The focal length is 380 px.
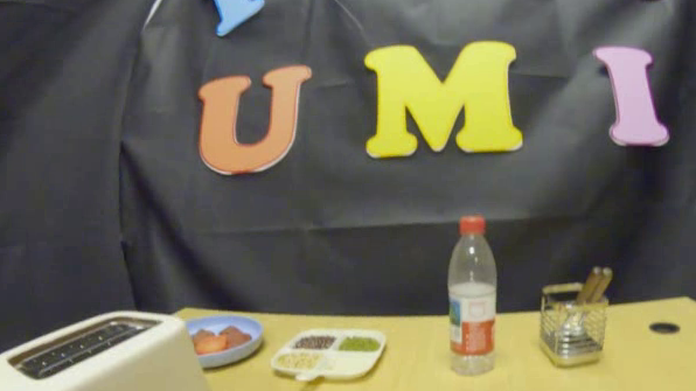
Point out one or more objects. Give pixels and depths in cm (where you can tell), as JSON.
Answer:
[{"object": "wire basket", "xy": [573, 327]}, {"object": "divided white tray", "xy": [329, 354], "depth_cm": 53.3}, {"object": "water bottle", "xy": [472, 298]}, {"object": "small blue dish", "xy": [224, 339], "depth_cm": 60.8}]

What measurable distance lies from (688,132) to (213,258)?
4.253ft

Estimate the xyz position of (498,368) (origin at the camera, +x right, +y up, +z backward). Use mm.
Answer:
(199, -280, -447)

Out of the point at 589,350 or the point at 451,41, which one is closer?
the point at 589,350

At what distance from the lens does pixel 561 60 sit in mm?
790

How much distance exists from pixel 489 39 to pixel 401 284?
73.6cm

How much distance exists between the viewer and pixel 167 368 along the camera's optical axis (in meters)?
0.251

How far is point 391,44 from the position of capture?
2.946 ft

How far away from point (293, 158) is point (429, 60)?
42.9 centimetres

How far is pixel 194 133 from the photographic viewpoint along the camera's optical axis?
38.76 inches

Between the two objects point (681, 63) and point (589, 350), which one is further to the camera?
point (681, 63)

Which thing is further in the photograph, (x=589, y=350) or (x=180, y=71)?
(x=180, y=71)

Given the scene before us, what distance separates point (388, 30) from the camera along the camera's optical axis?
902mm

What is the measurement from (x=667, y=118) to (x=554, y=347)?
76.0 cm

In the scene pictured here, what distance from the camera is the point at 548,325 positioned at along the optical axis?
17.63 inches

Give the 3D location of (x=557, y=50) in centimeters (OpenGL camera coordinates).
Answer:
(49.4, 45.3, -79.3)

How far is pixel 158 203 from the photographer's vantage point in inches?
37.73

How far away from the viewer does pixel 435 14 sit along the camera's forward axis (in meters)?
0.875
